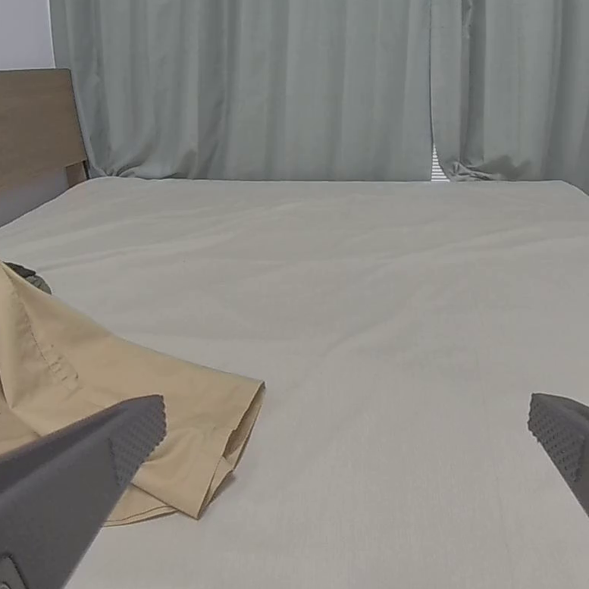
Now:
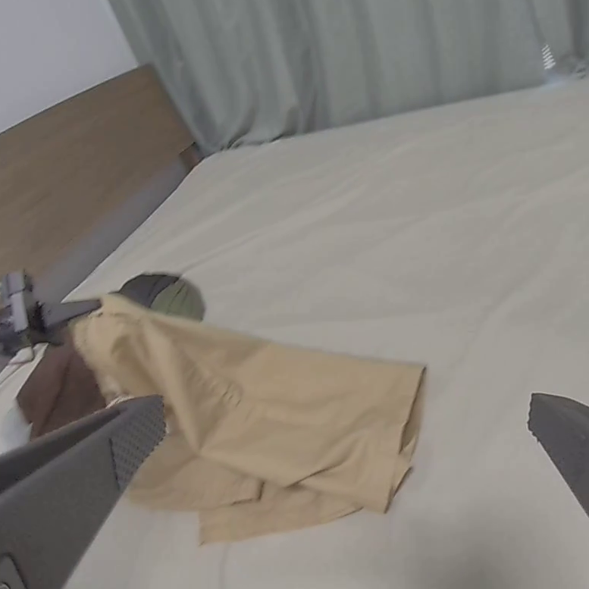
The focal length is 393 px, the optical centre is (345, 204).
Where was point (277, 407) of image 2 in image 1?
[103, 397]
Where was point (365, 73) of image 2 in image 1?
[267, 136]
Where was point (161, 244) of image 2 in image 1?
[23, 242]
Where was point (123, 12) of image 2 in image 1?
[61, 12]
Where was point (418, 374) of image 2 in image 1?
[255, 389]
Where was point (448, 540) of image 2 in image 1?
[263, 551]
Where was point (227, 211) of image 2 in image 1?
[100, 228]
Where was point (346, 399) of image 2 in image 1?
[177, 401]
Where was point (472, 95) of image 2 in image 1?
[361, 178]
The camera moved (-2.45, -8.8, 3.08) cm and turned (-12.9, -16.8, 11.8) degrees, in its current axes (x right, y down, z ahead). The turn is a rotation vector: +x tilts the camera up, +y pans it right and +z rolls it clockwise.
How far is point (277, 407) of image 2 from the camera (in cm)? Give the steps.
Match in image 1: (103, 397)
Lens distortion: too large to triangulate
Estimated depth ~ 45.0 cm
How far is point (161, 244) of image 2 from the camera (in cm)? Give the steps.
Match in image 1: (23, 242)
Lens distortion: too large to triangulate
Estimated depth ~ 105.2 cm
